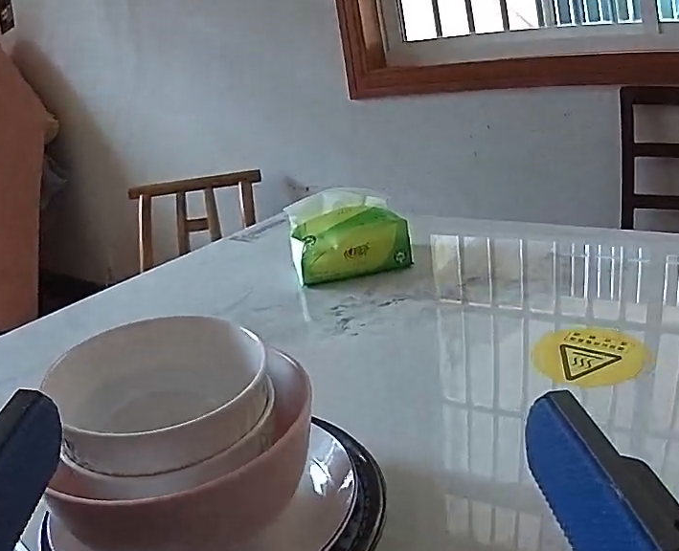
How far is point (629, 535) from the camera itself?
0.255ft

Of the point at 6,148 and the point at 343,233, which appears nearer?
the point at 343,233

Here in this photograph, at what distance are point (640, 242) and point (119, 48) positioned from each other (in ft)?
6.13

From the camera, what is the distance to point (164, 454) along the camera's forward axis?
0.731ft

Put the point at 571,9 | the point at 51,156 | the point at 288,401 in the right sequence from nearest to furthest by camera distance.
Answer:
the point at 288,401 → the point at 571,9 → the point at 51,156

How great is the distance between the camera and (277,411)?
10.27 inches

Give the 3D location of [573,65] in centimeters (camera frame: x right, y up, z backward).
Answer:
(51.2, 44.1, -114.5)

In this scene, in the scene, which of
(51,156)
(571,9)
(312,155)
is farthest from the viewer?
(51,156)

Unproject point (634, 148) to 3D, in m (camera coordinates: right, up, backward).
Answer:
(0.623, 0.253, -1.107)

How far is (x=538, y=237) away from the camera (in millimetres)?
723

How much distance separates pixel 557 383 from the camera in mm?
421

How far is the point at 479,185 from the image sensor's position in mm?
1377

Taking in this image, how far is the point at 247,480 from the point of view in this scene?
0.22 metres

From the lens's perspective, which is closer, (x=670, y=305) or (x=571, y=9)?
(x=670, y=305)

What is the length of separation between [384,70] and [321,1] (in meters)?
0.26

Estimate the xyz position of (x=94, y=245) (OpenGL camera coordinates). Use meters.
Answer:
(-1.054, 0.120, -2.388)

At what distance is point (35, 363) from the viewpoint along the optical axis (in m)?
0.56

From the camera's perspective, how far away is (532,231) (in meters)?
0.75

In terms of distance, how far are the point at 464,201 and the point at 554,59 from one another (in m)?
0.41

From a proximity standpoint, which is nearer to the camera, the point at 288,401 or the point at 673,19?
the point at 288,401

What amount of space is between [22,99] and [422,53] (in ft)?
5.47

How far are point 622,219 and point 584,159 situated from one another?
0.16 meters

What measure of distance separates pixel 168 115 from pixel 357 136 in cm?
74.5
